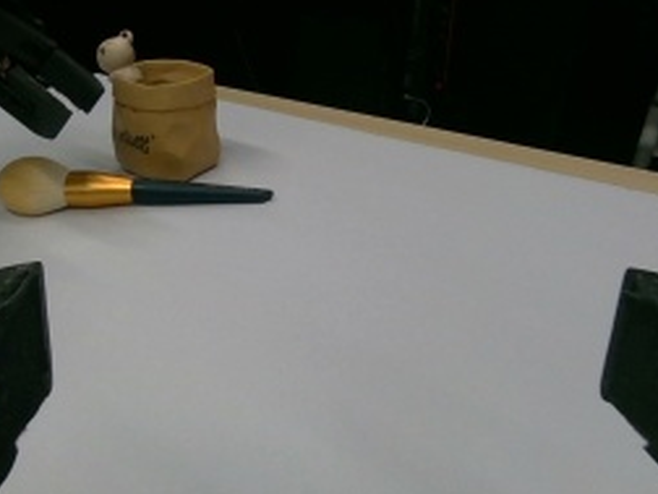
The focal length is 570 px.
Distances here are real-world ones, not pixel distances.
distance from point (x=129, y=244) to point (x=178, y=69) is roughly 16.5 centimeters
The camera depth at point (x=63, y=492) is 20.2 centimeters.
From where the picture was taken, point (x=82, y=474) is about 20.9 centimeters away.
Between point (x=651, y=121) and point (x=178, y=69), the object deeper in the scene is point (x=651, y=121).
Point (x=129, y=244) appears at a camera distance of 34.9 centimeters.
